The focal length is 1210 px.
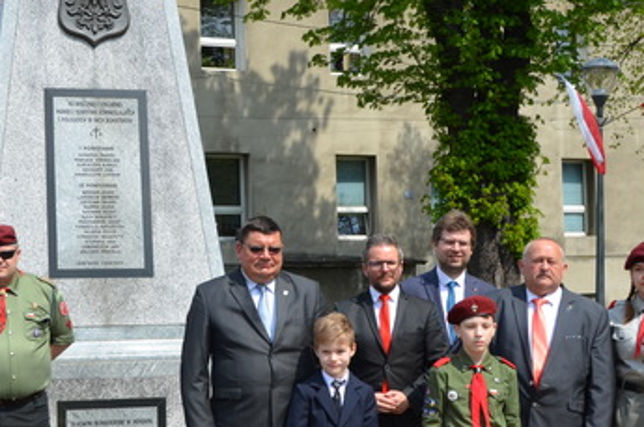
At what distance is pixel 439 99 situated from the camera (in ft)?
59.6

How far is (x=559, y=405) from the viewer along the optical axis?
599 cm

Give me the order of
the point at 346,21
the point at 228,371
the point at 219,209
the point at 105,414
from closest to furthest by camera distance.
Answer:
1. the point at 228,371
2. the point at 105,414
3. the point at 346,21
4. the point at 219,209

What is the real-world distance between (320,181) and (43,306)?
20.0 meters

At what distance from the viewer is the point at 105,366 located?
6.71 meters

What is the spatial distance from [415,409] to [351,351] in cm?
54

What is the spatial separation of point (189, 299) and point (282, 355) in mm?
1813

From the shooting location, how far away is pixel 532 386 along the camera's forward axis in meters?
6.00

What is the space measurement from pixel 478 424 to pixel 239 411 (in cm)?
108

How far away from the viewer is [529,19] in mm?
17377

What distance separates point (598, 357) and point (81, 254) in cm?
298

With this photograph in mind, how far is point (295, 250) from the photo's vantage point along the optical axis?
2534 centimetres

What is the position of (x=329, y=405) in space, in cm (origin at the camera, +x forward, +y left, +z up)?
(546, -3, -86)

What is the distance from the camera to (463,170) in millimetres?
17474

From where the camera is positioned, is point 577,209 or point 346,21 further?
point 577,209

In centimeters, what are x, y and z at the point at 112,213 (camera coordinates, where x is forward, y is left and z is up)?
(719, 126, 0)

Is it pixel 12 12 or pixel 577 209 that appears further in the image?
pixel 577 209

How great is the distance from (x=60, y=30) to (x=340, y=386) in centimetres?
310

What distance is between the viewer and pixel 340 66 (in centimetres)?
2307

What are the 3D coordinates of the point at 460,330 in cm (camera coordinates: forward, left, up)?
(568, -63, -54)

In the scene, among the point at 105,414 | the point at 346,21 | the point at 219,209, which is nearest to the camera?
the point at 105,414

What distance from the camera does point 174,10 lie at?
7.90m

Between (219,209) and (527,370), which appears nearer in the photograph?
(527,370)
